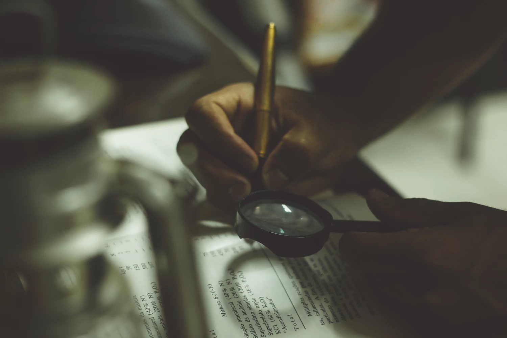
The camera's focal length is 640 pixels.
Of the gold pen seen at (264,94) and the spot at pixel (128,80), nearest the camera position is the gold pen seen at (264,94).
From where the picture was taken, the black magnifier rim seen at (285,239) is about 38.8 centimetres away.
Looking through the camera, the magnifying glass lens seen at (282,217) is about 41.7 centimetres away.
The estimated distance from the magnifying glass lens seen at (282,217) to the black magnifier rim seen at (285,239) is 3.1 centimetres.
The 3D distance between the spot at pixel (128,80) and the gold pen seen at (264,94) comes to 16.3 centimetres.
The camera is separated from the spot at pixel (441,30) by 53.9 centimetres.
The camera is separated from the spot at pixel (279,152) by 44.0 centimetres.
By my estimate, the spot at pixel (395,116) is 56.1 centimetres from the camera.
